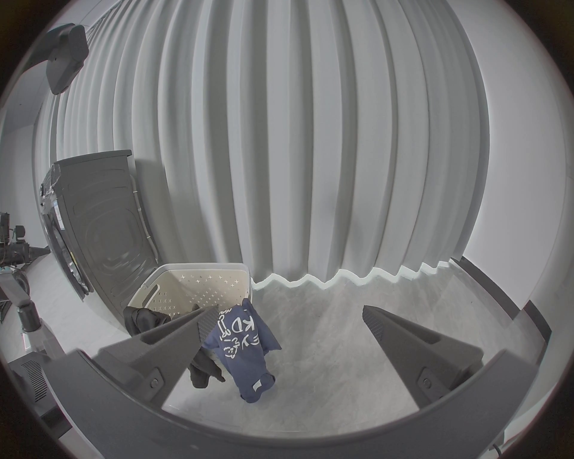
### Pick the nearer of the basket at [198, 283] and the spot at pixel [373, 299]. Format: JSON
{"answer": "basket at [198, 283]"}

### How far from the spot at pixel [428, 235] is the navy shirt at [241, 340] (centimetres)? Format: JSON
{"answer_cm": 108.0}

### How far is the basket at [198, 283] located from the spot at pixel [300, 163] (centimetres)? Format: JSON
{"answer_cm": 65.0}

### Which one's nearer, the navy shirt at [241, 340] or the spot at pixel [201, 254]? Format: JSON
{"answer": "navy shirt at [241, 340]"}

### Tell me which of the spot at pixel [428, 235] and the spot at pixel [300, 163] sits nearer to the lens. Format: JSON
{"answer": "spot at pixel [300, 163]"}

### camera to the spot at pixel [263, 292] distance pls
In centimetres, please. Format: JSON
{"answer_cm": 84.7}

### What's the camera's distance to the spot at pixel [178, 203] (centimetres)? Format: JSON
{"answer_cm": 69.6}

